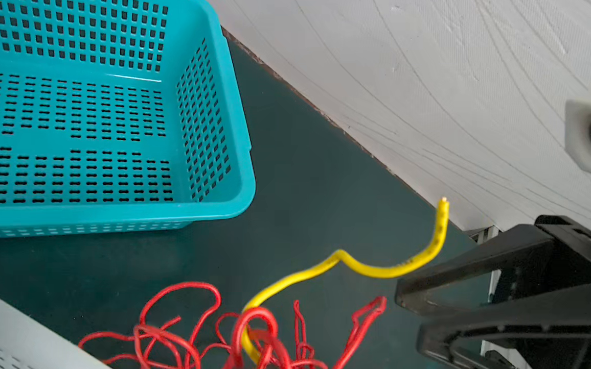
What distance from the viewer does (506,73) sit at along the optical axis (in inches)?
18.91

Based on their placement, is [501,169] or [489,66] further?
[501,169]

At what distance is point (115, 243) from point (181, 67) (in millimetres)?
216

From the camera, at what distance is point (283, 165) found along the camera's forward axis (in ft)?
1.528

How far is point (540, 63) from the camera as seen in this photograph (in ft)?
1.505

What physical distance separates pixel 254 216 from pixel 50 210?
0.228 m

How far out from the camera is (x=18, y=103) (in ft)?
1.081

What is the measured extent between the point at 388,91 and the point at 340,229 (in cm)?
23.0

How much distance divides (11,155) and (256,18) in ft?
1.380

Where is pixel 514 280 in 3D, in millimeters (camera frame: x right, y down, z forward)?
(113, 48, 196)

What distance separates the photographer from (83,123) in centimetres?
35.3

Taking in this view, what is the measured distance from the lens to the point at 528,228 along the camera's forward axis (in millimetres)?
208

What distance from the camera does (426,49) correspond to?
50.3cm

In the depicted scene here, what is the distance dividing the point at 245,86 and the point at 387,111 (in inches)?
9.10

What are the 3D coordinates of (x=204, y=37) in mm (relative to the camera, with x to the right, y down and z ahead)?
(-103, -154, 378)

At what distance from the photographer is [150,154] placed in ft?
1.232

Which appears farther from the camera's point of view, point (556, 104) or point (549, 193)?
point (549, 193)

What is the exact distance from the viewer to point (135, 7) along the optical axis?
1.198 feet

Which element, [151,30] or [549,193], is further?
[549,193]

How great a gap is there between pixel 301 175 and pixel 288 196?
0.135ft

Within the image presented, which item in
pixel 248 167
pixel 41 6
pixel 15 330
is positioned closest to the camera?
pixel 15 330

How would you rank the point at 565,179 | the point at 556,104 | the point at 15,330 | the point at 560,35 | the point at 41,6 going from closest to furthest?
1. the point at 15,330
2. the point at 41,6
3. the point at 560,35
4. the point at 556,104
5. the point at 565,179

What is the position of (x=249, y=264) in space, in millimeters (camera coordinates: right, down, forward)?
(-53, 83, 373)
